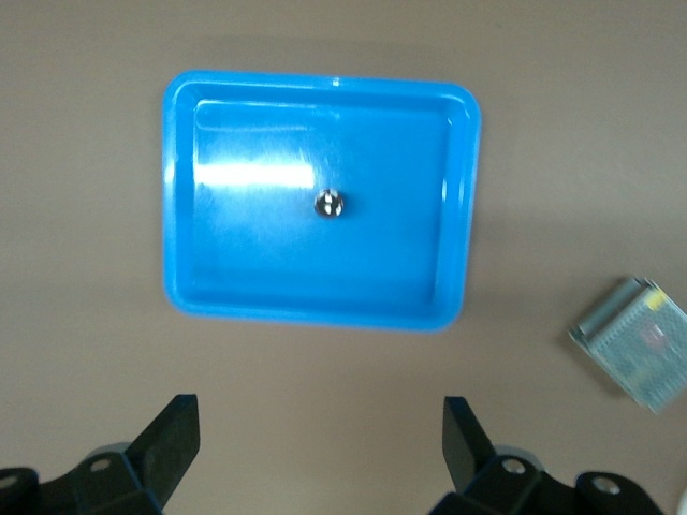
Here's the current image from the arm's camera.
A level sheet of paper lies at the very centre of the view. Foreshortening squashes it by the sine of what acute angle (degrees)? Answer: 81
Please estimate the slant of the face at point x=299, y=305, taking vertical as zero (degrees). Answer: 28
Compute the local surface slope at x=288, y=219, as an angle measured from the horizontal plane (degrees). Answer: 0
